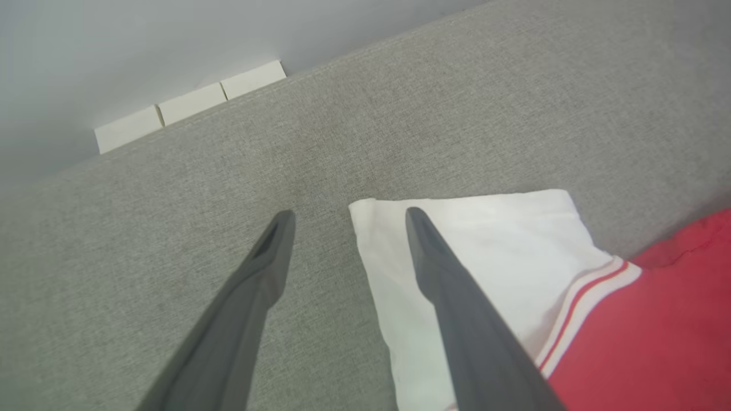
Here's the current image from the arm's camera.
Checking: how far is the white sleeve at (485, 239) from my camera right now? roughly 16.3 centimetres
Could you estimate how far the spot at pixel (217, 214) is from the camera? roughly 16.8 centimetres
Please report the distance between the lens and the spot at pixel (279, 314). roughly 15.4 centimetres
